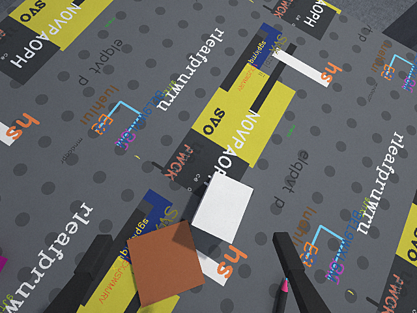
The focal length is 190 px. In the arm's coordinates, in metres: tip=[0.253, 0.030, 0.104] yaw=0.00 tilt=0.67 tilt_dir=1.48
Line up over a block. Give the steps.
Block: at (222, 207)
Where the gripper would land, going straight down: (192, 217)
Gap right in the image ~ 0.033 m
Gap up in the image ~ 0.014 m
Image right, in the arm's axes = (cos(yaw), sin(yaw)) = (cos(0.00), sin(0.00)) = (1.000, 0.000)
Image up, in the arm's axes = (-sin(yaw), cos(yaw)) = (0.000, 1.000)
Move = gap right * image right + gap up * image up = 0.033 * (1.000, 0.000) + 0.014 * (0.000, 1.000) = (0.033, 0.014) m
Goal = tip + move = (0.253, 0.030) + (0.033, 0.014) = (0.286, 0.044) m
Length of the move = sqrt(0.033**2 + 0.014**2) = 0.036 m
Lined up before moving (within 0.02 m)? 0.036 >= 0.02, so no
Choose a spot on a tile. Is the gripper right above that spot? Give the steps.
Tile: at (164, 263)
Where the gripper would land, going straight down: (192, 217)
Gap right in the image ~ -0.033 m
Gap up in the image ~ -0.052 m
Image right, in the arm's axes = (cos(yaw), sin(yaw)) = (cos(0.00), sin(0.00)) = (1.000, 0.000)
Image up, in the arm's axes = (-sin(yaw), cos(yaw)) = (0.000, 1.000)
Move = gap right * image right + gap up * image up = -0.033 * (1.000, 0.000) + (-0.052) * (0.000, 1.000) = (-0.033, -0.052) m
Goal = tip + move = (0.253, 0.030) + (-0.033, -0.052) = (0.220, -0.022) m
Length of the move = sqrt((-0.033)**2 + (-0.052)**2) = 0.062 m
Lined up (within 0.02 m)? 0.062 >= 0.02, so no
